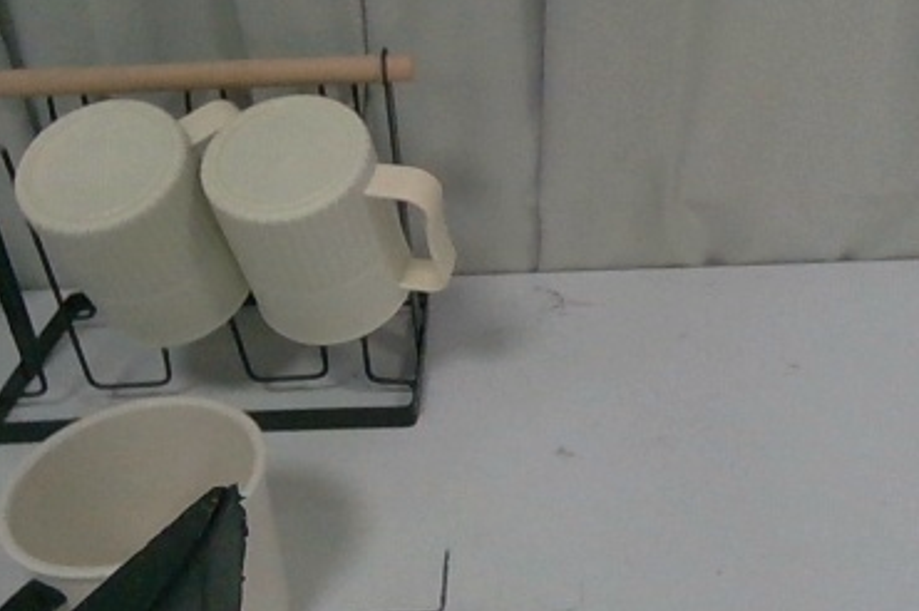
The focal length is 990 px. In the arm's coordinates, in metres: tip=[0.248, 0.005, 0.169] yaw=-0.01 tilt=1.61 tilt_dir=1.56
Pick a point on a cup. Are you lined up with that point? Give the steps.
Cup: at (130, 520)
Spot straight below the gripper: below the picture
Error right in the picture ≈ -0.174 m
Error up in the picture ≈ 0.226 m
Picture right, in the arm's axes = (cos(yaw), sin(yaw)) = (cos(-0.01), sin(-0.01)) = (1.000, -0.010)
Picture up, in the arm's axes = (-sin(yaw), cos(yaw)) = (0.010, 1.000)
Move = error right · picture right + error up · picture up = -0.174 · (1.000, -0.010) + 0.226 · (0.010, 1.000) = (-0.172, 0.228) m
Goal = tip + move = (0.248, 0.005) + (-0.172, 0.228) = (0.076, 0.233) m
Length of the move = √((-0.172)² + 0.228²) = 0.286 m
Lined up (within 0.02 m)? 0.286 ≥ 0.02, so no
